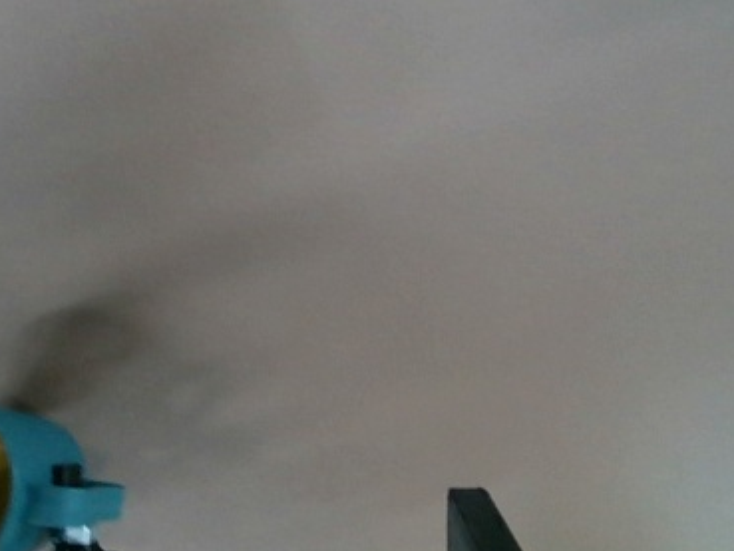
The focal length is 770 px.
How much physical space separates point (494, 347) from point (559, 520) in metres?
0.141

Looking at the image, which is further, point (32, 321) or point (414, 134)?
point (32, 321)

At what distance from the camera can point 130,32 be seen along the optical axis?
13.33 inches

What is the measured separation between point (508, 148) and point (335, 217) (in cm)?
9.2

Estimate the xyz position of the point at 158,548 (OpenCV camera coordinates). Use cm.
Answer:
(-13.4, 17.5, 49.2)

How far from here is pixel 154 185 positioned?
0.375 m

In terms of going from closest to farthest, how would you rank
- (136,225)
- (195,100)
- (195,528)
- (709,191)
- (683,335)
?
(195,100), (136,225), (709,191), (683,335), (195,528)

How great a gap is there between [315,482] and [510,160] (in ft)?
0.748

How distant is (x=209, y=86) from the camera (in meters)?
0.355

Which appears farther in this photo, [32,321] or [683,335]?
[683,335]

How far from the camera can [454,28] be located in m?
0.355

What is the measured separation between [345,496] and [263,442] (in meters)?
0.065

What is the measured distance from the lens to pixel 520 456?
483mm

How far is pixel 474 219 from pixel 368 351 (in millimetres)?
94

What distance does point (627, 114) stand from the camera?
1.262ft

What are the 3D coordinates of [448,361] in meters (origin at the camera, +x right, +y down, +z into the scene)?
(0.044, 0.047, 0.444)

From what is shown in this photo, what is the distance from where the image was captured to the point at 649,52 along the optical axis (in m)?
0.371

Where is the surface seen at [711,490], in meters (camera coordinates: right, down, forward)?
(0.209, 0.131, 0.509)

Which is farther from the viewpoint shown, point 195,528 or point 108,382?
point 195,528

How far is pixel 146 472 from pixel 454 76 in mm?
292

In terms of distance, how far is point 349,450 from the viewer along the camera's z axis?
1.536ft

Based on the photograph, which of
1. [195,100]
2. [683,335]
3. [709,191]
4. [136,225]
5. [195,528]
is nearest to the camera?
[195,100]

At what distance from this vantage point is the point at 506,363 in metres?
0.449
